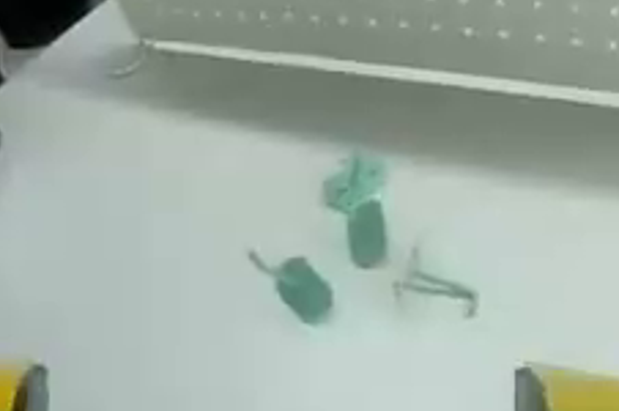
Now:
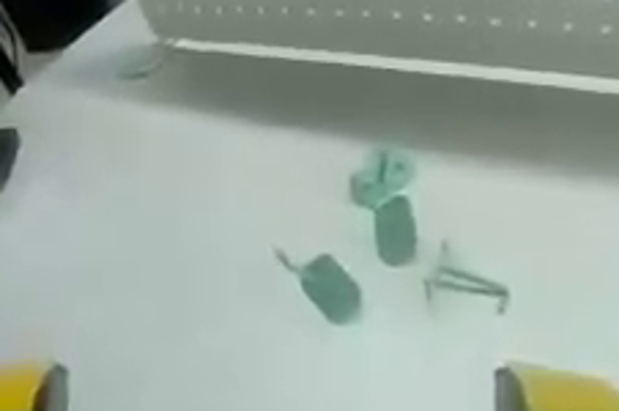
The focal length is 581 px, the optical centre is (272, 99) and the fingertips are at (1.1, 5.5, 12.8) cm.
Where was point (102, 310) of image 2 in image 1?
[80, 308]
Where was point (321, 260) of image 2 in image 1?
[294, 263]
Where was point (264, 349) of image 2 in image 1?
[237, 350]
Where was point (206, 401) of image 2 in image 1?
[182, 399]
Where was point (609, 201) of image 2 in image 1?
[579, 208]
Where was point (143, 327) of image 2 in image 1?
[120, 326]
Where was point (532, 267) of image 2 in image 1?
[504, 271]
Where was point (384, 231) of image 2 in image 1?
[357, 235]
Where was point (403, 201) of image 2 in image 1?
[376, 205]
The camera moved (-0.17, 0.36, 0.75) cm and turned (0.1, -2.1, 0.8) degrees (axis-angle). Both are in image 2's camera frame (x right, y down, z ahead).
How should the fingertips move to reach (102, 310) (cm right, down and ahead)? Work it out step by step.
Same point in image 1: (80, 308)
Lens distortion: too large to triangulate
Estimated depth ≈ 35.2 cm
Right of the camera ≈ -11.1 cm
Down from the camera ≈ 13.9 cm
Offset = (right, down, depth) − fingertips = (-11.1, 13.9, 35.2) − (1.1, 5.5, 12.8) = (-12.2, 8.4, 22.4) cm
Between the fingers? no
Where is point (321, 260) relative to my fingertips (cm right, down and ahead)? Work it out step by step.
Same point in image 1: (294, 263)
Lens distortion: small
With the camera's turn undone = (294, 263) rotated by (-0.1, 2.1, -0.8) degrees = (318, 264)
Disparity in y = 264 − 260 = 4 px, too small to triangulate
Estimated depth ≈ 32.3 cm
Right of the camera ≈ 2.8 cm
Down from the camera ≈ 9.2 cm
Offset = (right, down, depth) − fingertips = (2.8, 9.2, 32.3) − (1.1, 5.5, 12.8) = (1.7, 3.7, 19.5) cm
Between the fingers? no
